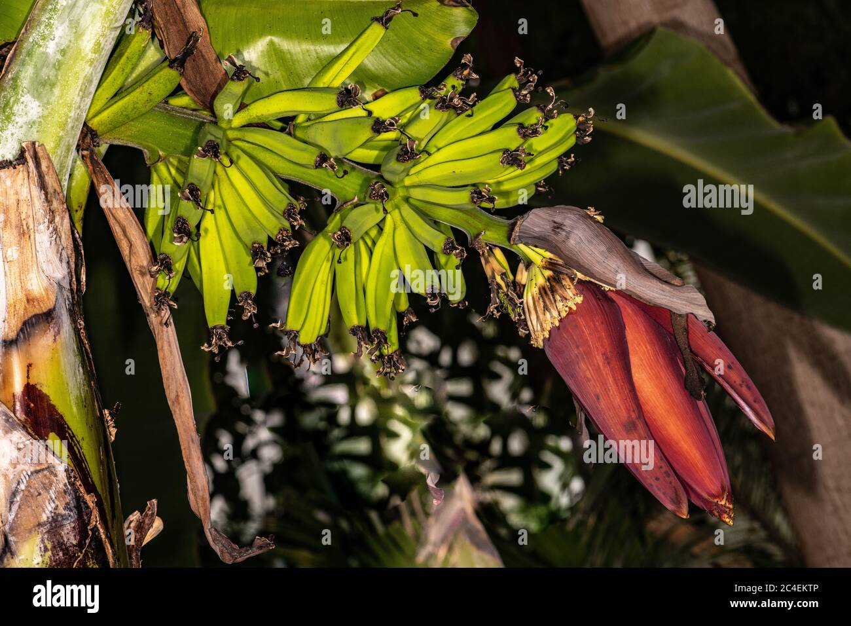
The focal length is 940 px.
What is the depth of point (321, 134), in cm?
93.8
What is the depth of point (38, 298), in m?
0.863
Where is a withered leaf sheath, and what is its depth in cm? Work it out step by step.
Location: (604, 258)
Edge pixels: (521, 215), (713, 317)
Apparent size = √((713 - 521)² + (317 - 215)²) = 217 px
Physical size ≈ 20.0 cm
Depth = focal length · physical size / apparent size = 940 · 20.0 / 217 = 86.6 cm
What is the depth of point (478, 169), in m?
0.966
